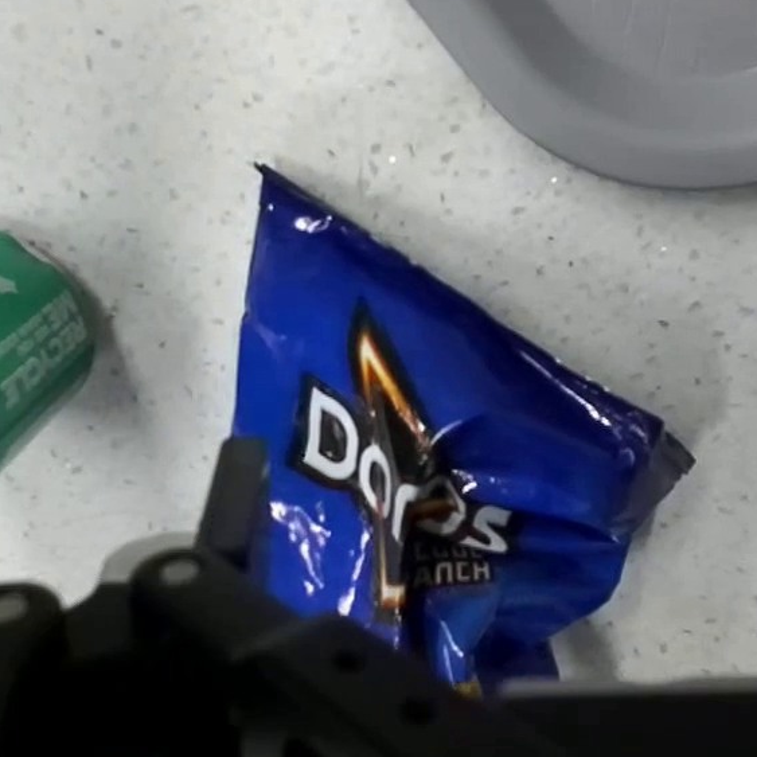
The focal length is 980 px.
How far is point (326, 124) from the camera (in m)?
0.234
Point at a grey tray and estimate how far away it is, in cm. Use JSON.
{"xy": [697, 28], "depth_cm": 20.7}
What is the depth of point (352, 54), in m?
0.226
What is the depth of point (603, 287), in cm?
23.7
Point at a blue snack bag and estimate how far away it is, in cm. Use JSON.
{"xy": [469, 472], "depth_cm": 20.7}
